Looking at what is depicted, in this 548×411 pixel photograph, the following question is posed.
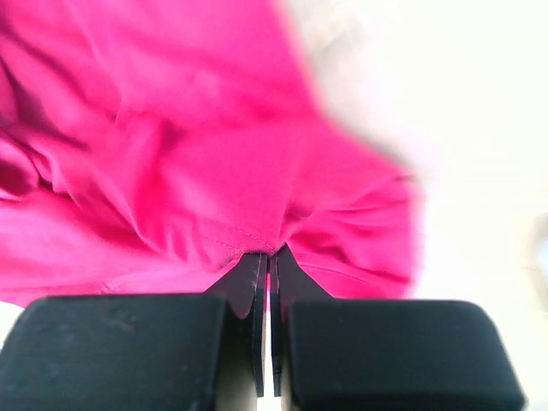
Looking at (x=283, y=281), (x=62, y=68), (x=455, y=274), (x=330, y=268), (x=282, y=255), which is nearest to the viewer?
(x=283, y=281)

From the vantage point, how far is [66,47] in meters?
0.185

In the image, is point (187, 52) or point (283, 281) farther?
point (187, 52)

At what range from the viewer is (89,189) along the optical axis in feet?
0.684

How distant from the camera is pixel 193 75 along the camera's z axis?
19.3 centimetres

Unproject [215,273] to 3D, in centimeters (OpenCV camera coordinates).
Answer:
(-4.2, 4.7, 23.3)

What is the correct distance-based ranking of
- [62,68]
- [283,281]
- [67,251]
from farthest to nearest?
[67,251], [62,68], [283,281]

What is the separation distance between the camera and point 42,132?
0.196m

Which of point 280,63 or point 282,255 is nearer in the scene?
point 282,255

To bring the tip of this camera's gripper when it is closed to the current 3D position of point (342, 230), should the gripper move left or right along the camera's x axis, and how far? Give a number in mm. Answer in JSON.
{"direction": "right", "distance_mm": 50}

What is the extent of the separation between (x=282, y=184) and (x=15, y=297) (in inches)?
7.73

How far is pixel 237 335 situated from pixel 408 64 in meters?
0.213

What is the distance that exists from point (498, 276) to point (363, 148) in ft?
0.563

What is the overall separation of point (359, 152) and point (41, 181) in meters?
0.203

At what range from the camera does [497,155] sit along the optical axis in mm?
238

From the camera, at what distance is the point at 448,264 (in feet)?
0.884

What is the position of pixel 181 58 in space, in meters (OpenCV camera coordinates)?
(-0.054, -0.083, 0.189)

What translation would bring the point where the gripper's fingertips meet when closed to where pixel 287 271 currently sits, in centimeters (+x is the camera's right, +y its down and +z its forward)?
(0.6, 0.2, -4.7)

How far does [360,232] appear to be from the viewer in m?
0.235

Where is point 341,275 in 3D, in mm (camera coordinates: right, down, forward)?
(48, 52, 247)

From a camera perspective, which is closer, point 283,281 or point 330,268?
point 283,281

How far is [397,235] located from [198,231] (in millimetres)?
138

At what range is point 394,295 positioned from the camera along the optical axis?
0.257 meters

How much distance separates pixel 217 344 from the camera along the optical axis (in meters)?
0.038

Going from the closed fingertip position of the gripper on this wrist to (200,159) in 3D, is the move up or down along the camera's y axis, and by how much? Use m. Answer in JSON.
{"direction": "up", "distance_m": 0.045}

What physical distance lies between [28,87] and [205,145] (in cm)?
10.4

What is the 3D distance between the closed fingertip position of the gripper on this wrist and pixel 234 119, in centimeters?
9.2
